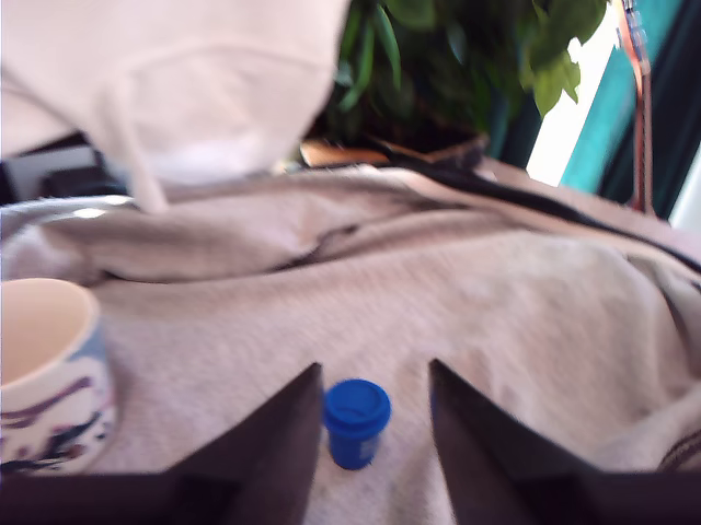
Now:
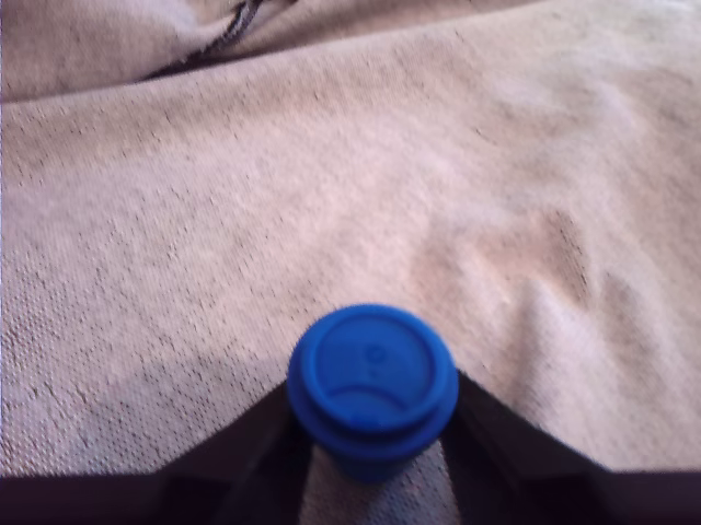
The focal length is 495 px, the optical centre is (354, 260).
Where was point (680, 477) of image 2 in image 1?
on the gripper
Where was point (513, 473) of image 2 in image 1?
on the gripper
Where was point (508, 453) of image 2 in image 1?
on the gripper
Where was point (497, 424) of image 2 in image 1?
on the gripper
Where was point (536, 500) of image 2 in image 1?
on the gripper
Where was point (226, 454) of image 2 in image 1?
on the gripper
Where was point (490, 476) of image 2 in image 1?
on the gripper
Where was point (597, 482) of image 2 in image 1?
on the gripper
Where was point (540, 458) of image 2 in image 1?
on the gripper
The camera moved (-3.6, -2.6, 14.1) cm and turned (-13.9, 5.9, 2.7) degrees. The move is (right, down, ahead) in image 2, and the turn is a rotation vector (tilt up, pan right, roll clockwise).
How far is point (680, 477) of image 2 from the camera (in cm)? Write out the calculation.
Match in image 1: it moves with the camera, so can't triangulate
Depth ≈ 5.6 cm
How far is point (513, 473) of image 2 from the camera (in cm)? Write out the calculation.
Match in image 1: it moves with the camera, so can't triangulate
Depth ≈ 7.9 cm
